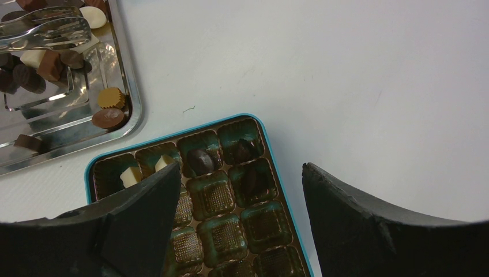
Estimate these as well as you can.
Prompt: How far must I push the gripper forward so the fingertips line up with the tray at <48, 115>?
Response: 14.3 cm

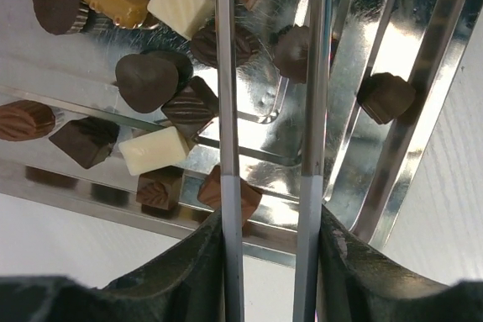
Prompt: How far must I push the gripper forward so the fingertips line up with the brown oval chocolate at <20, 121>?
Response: 7.2 cm

